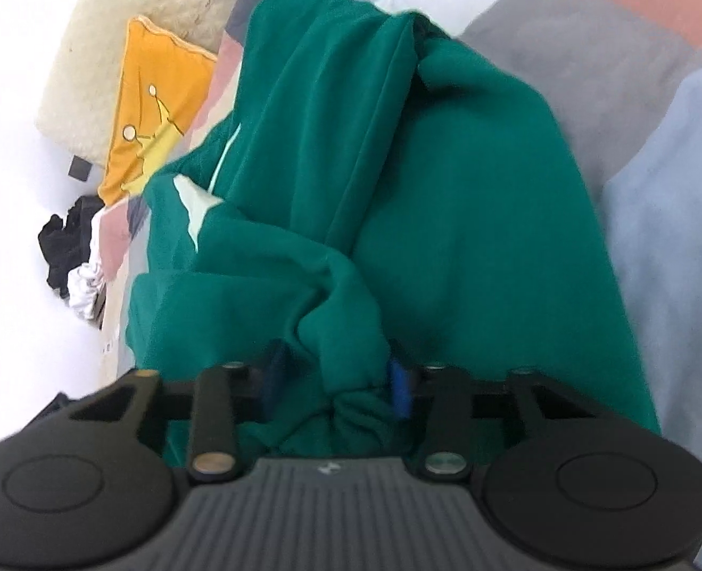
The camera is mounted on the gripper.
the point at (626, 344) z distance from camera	4 in
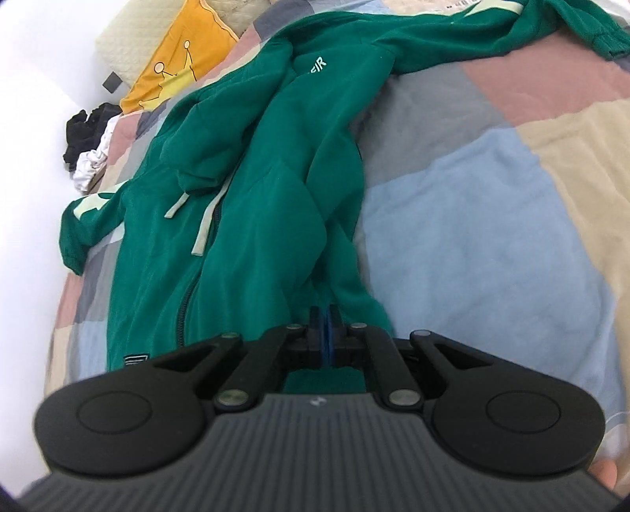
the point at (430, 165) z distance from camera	9 in
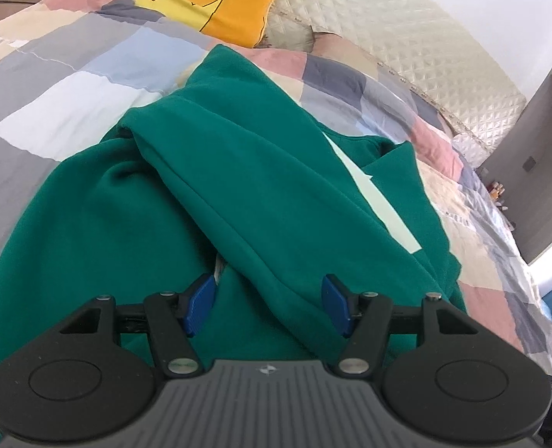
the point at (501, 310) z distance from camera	18 in
